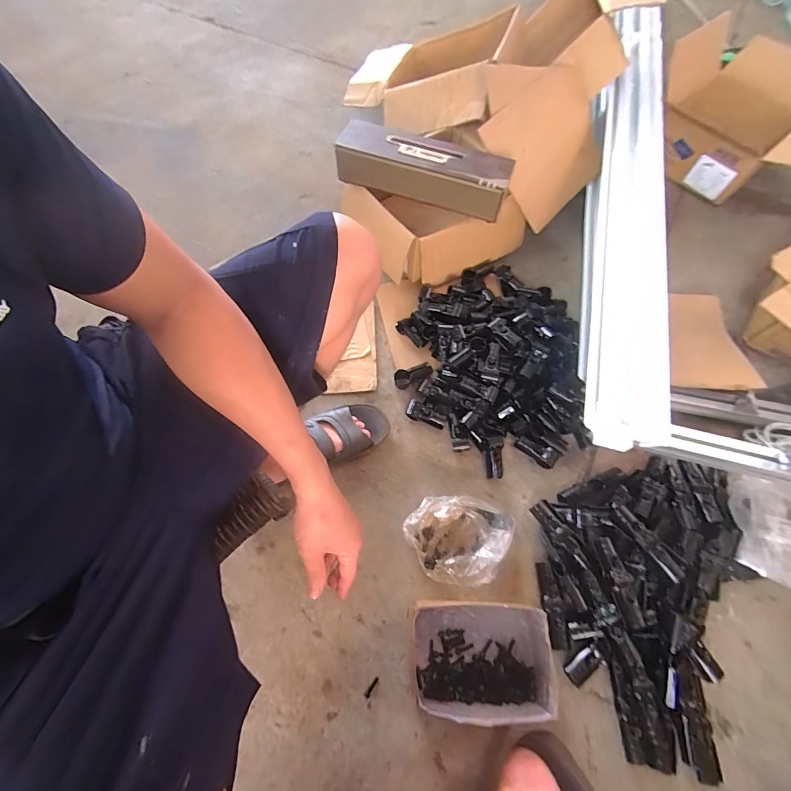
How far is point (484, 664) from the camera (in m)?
0.549
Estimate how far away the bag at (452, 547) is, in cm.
68.4
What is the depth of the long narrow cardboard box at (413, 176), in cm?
86.4
